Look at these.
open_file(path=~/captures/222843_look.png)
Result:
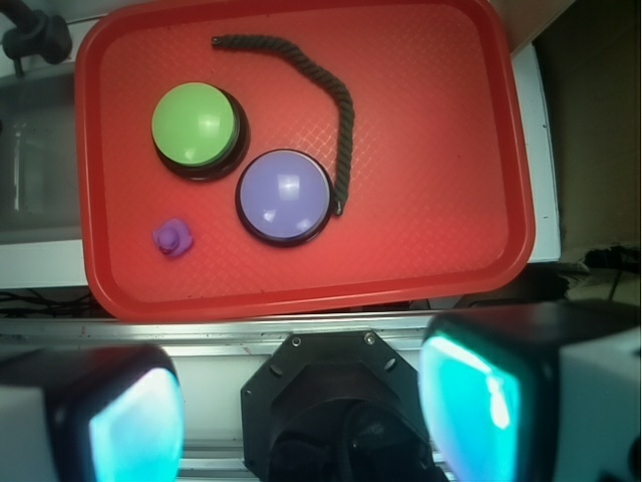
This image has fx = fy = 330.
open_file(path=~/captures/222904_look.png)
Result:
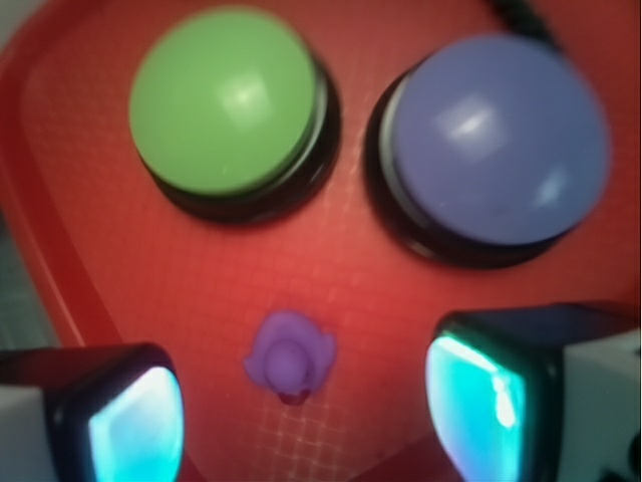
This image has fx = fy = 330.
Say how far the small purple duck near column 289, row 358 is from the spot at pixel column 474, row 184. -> 8.5 centimeters.
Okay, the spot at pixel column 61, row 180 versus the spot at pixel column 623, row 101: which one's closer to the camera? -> The spot at pixel column 623, row 101.
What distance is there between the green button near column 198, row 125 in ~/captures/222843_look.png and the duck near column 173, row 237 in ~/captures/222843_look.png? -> 9.7 centimeters.
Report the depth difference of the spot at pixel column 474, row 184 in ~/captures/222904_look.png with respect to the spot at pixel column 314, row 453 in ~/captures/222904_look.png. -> -2.8 centimeters.
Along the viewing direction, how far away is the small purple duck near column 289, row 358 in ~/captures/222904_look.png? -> 11.7 centimeters.
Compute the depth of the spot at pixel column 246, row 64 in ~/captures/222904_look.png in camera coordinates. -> 11.5 centimeters.
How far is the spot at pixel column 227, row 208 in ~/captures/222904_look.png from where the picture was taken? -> 12.8 centimeters.
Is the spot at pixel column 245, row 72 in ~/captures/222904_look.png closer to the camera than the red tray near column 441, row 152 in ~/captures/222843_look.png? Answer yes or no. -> Yes.
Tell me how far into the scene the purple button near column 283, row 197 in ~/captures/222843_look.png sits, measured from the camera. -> 27.4 centimeters.
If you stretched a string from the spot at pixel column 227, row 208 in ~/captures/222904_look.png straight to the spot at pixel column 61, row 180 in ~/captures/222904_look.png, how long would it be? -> 9.8 centimeters.
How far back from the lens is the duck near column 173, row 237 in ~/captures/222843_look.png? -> 28.3 centimeters.
